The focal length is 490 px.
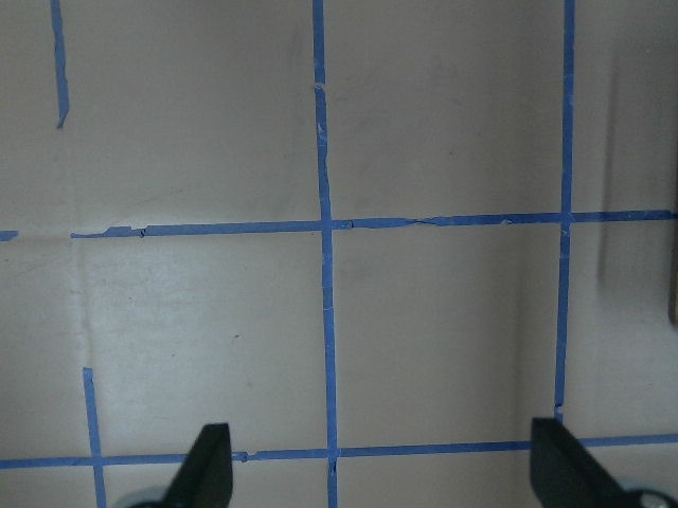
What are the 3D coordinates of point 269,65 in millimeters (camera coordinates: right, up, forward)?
(-71, 174, 457)

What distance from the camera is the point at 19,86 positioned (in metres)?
0.455

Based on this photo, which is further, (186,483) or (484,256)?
(484,256)

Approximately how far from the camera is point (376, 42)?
1.498ft

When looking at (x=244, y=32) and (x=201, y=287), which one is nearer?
(x=244, y=32)

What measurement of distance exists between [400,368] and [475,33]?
0.333m

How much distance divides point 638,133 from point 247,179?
1.249 feet

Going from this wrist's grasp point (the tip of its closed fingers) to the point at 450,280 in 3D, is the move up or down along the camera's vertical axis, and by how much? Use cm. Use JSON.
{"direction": "up", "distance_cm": 3.0}

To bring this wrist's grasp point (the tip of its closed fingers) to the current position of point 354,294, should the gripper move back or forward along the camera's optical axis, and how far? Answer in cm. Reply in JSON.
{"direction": "forward", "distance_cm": 32.9}

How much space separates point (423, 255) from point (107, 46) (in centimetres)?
35.7

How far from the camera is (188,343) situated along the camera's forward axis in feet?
1.612

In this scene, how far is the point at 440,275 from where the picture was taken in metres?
0.487

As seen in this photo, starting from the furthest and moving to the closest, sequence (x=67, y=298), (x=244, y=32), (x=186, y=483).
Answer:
(x=67, y=298), (x=244, y=32), (x=186, y=483)

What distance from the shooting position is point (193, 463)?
4.78 inches

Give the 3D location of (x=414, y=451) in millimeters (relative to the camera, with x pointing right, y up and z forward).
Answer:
(73, -211, 513)

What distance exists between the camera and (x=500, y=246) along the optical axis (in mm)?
485

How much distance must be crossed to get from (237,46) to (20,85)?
0.679 feet

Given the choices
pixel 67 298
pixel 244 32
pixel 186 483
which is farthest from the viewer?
pixel 67 298

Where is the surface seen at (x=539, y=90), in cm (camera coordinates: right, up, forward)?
(18.5, 15.3, 46.5)

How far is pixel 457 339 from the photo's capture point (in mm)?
496

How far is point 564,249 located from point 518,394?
0.156 meters

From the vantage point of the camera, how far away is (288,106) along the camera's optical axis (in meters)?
0.463

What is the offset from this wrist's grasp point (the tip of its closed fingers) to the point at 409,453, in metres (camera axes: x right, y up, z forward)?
(0.056, -0.153, 0.353)

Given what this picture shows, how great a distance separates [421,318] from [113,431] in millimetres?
336

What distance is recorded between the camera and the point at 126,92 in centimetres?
45.8

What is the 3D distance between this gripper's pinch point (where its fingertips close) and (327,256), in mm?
329

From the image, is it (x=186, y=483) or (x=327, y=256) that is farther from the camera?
(x=327, y=256)
